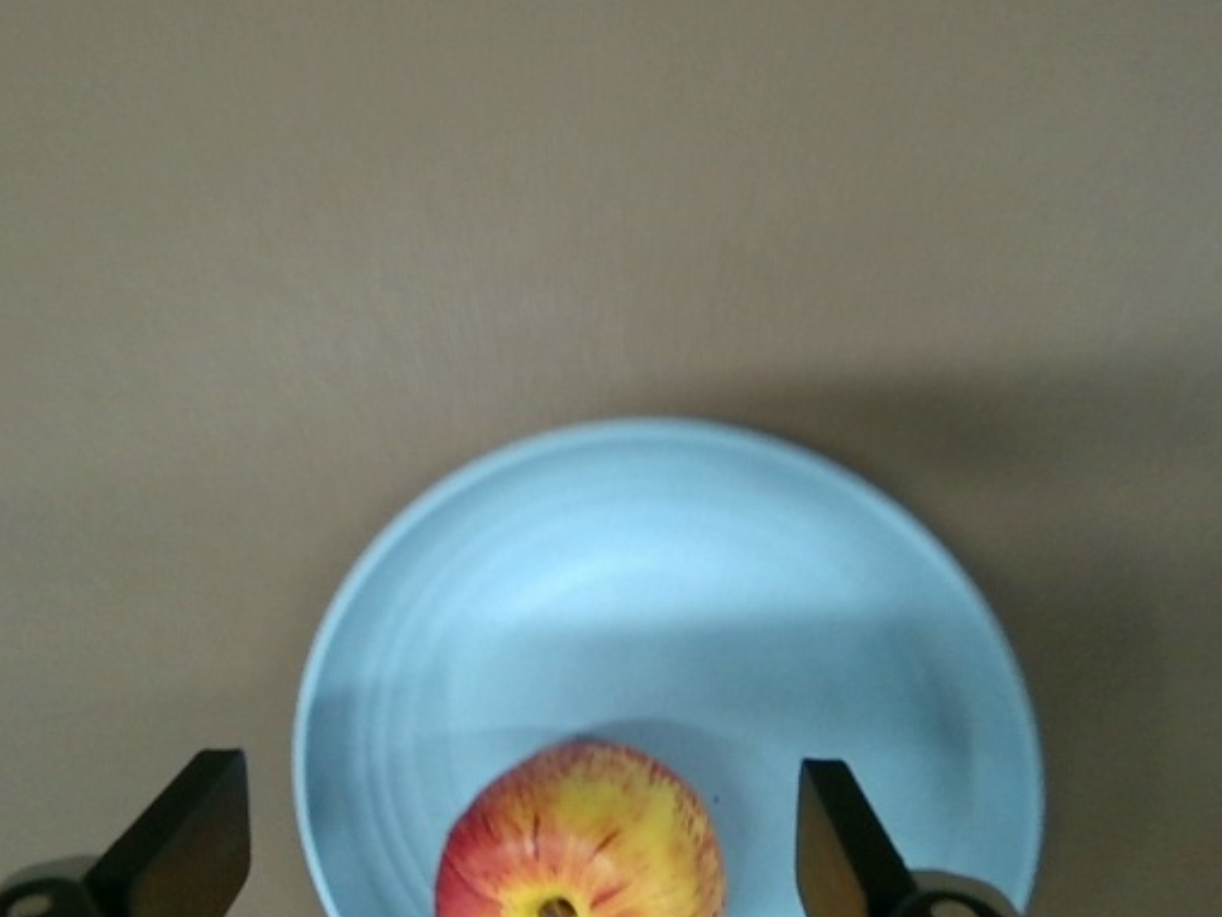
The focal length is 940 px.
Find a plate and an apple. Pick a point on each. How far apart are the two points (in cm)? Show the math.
Plate: pixel (650, 571), depth ≈ 26.6 cm
Apple: pixel (580, 889), depth ≈ 21.6 cm
Offset in the image plane ≈ 7.1 cm
Depth offset = 26.6 - 21.6 = 5.0 cm
Total distance = √(offset in the image plane² + depth offset²) = √(7.1² + 5.0²) = 8.7 cm
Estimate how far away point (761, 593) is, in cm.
26.1
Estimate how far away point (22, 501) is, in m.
0.298
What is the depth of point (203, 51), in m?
0.278
